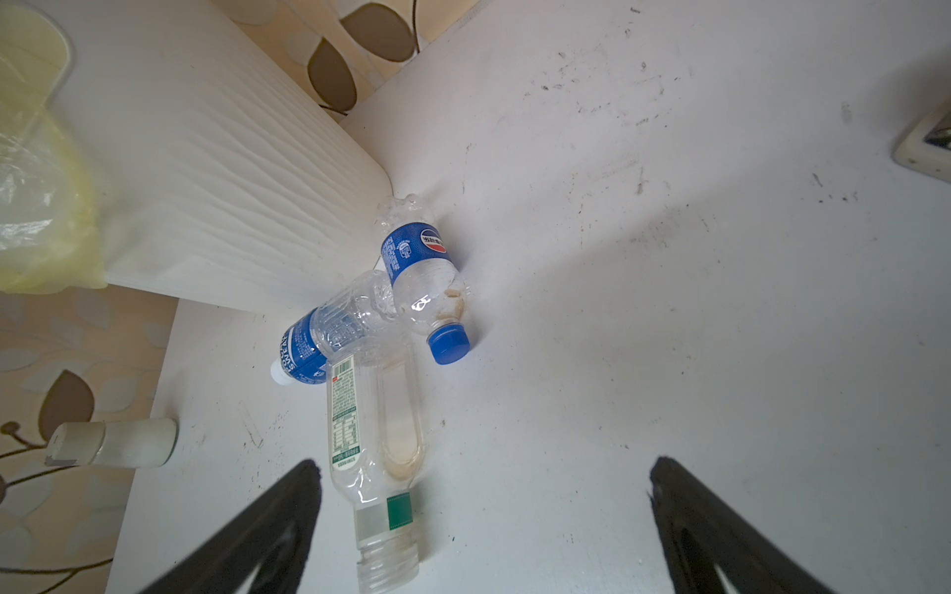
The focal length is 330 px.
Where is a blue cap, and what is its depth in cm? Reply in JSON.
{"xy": [447, 341], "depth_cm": 25.9}
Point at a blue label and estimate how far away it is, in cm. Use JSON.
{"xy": [414, 244], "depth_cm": 28.4}
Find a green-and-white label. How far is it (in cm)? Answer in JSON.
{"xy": [344, 452], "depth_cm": 24.8}
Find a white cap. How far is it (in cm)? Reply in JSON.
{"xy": [279, 374], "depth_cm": 34.9}
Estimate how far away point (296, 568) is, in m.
0.087
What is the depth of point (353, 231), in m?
0.350
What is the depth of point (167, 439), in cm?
50.4
